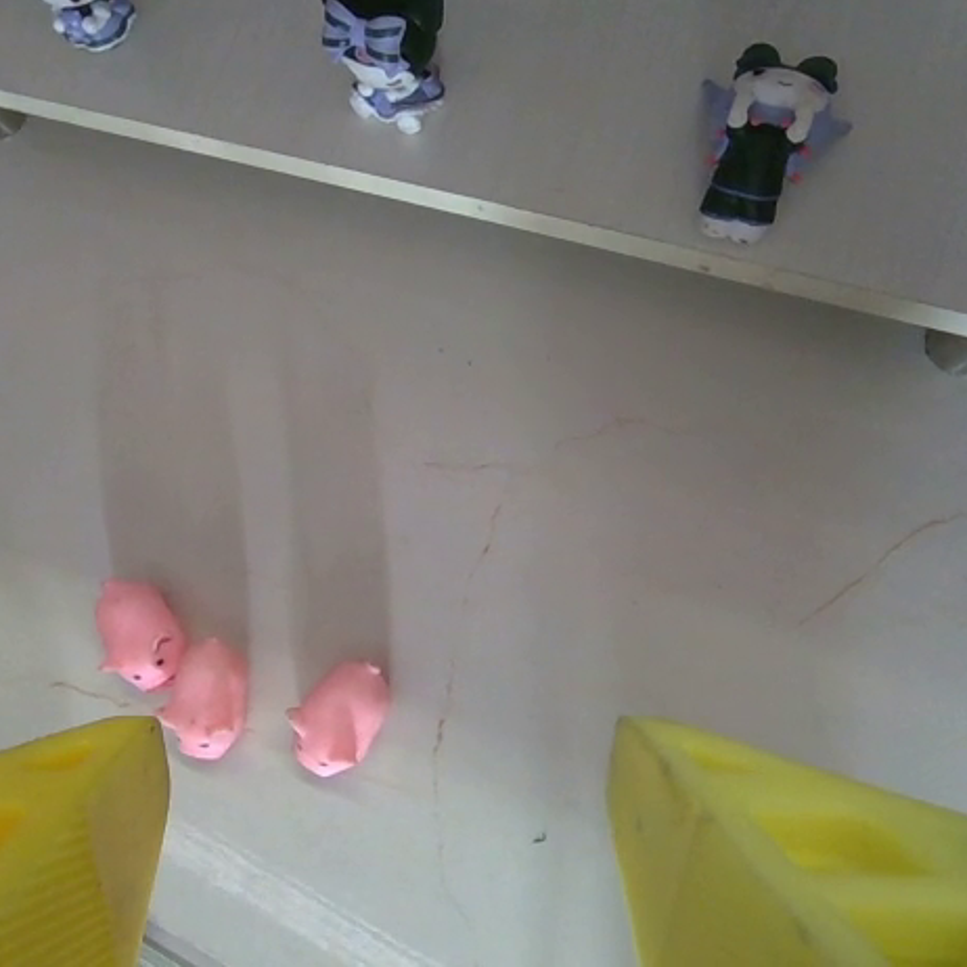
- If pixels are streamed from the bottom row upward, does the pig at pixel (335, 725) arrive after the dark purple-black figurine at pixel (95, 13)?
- No.
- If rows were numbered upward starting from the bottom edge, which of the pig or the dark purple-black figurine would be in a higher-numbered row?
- The dark purple-black figurine.
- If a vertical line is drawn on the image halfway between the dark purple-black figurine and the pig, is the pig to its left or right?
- Right.
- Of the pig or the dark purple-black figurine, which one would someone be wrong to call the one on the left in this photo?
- The pig.
